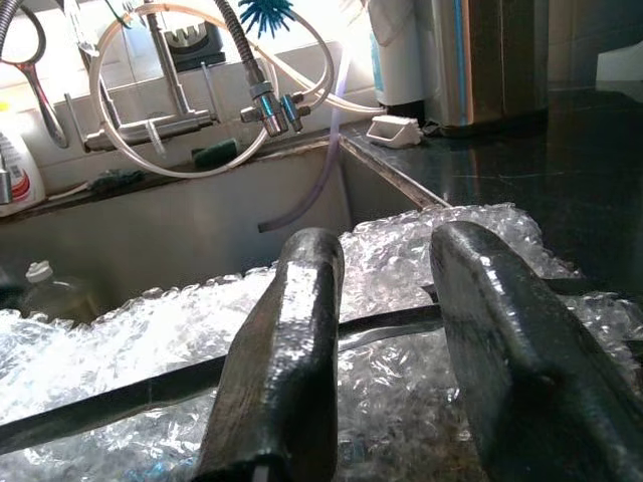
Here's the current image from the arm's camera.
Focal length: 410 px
What is the depth value of point (397, 133)?
It's 16.2 inches away.
Say which is more distant from the camera: point (56, 283) or point (373, 26).
I'd go with point (56, 283).
Tell me the distance from the viewpoint to point (520, 192).
9.6 inches, roughly.
From where this photo was taken, how far away is point (376, 466)?
That's 4.2 inches.
What's the z-distance of point (74, 109) from the camera?
The camera is 21.3 inches from point (74, 109).
Under 40 inches from the camera, point (305, 152)?
yes
Point (56, 283) is how far from point (305, 152)?
Best guess: 14.8 inches.
